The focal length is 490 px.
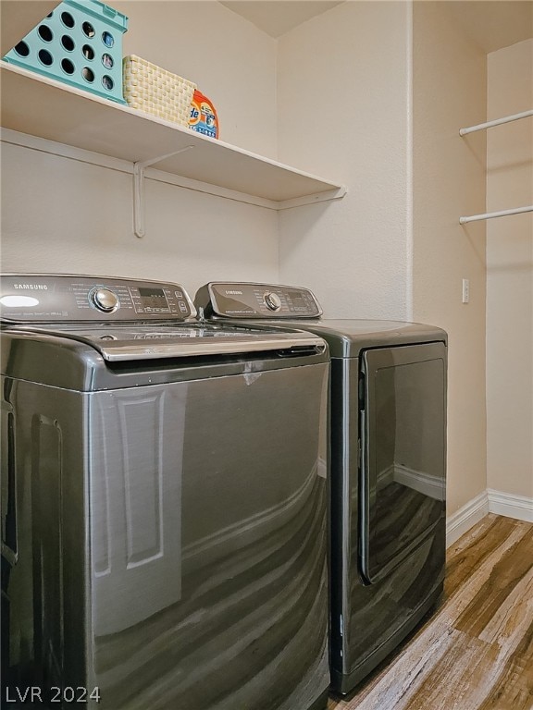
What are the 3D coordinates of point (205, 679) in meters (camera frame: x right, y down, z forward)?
(-0.12, 0.65, 0.97)

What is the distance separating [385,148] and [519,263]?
3.33ft

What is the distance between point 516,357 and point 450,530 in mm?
941

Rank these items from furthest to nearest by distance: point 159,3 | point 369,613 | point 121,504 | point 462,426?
point 462,426
point 159,3
point 369,613
point 121,504

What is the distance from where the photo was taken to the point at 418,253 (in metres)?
1.95

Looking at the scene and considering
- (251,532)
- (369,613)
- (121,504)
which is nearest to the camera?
(121,504)

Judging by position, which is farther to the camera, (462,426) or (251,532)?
(462,426)

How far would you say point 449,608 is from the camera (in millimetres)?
1766

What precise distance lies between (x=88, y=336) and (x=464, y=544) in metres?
2.05

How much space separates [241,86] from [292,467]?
1725 mm

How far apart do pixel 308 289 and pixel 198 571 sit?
1411 millimetres

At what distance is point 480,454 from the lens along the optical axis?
253cm

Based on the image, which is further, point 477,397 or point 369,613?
point 477,397

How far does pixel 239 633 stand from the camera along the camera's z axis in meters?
1.04

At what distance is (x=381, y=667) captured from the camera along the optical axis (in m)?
1.47

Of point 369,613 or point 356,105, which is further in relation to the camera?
point 356,105

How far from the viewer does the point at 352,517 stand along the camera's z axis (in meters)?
1.33

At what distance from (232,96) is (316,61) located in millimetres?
418

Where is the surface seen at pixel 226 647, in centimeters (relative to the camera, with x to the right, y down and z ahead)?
(-8, 61, 101)

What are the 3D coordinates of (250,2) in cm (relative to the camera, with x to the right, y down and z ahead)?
(-7, -144, 199)

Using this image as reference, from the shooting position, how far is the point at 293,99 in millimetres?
2238

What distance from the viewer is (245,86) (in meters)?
2.13

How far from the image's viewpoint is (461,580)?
195 centimetres
